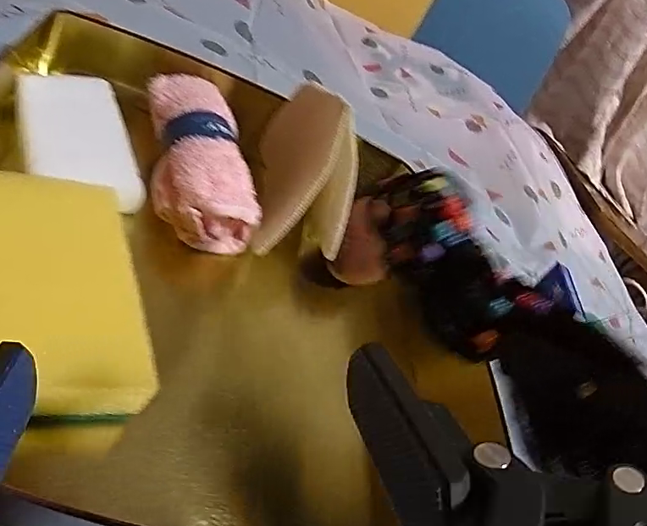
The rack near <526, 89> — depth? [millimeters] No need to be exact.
I'd need a view that shows the rack, and this one doesn't.
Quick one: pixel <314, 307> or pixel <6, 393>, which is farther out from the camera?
pixel <314, 307>
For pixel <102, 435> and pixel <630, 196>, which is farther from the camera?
pixel <630, 196>
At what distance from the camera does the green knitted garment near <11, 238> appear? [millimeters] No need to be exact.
This photo doesn't show any green knitted garment.
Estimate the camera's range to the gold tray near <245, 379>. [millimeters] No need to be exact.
236 millimetres
